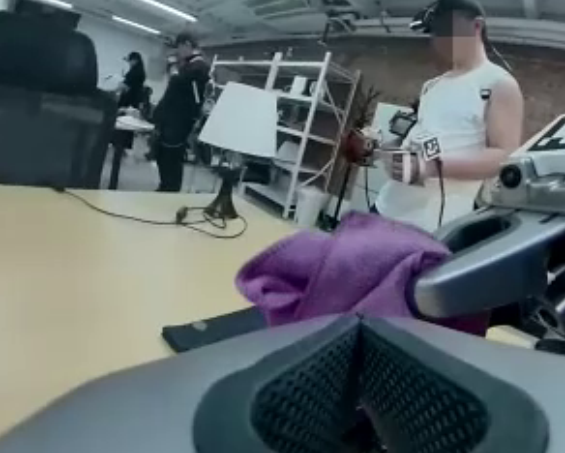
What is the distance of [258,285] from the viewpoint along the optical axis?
162 mm

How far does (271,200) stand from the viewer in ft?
12.57

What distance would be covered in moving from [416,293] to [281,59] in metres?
4.29

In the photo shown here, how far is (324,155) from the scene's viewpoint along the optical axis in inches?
144.52

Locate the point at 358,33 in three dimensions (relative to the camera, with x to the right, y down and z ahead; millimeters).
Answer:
(887, -2467, 3141)

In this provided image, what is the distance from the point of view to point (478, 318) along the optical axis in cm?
14.0

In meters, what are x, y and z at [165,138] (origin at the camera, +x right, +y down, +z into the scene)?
(-1.112, -0.781, 2.656)

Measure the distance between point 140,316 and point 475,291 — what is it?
0.41 m

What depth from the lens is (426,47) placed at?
8.774ft

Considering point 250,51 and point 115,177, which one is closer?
point 115,177

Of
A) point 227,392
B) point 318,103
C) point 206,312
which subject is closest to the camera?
point 227,392

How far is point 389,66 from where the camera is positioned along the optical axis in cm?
304.5

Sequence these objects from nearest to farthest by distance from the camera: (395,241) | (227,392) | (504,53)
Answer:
(227,392) < (395,241) < (504,53)

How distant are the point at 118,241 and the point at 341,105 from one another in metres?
3.50

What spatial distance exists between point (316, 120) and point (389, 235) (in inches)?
149.75

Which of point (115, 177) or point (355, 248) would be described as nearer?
point (355, 248)

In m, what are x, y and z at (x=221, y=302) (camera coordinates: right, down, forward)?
(-0.098, 0.122, 0.479)

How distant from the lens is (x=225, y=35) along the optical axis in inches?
185.34

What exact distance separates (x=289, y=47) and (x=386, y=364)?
489.7cm

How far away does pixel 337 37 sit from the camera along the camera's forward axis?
11.837ft

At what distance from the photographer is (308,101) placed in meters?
3.30

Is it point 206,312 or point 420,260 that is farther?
point 206,312

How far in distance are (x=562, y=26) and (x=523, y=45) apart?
52.8cm
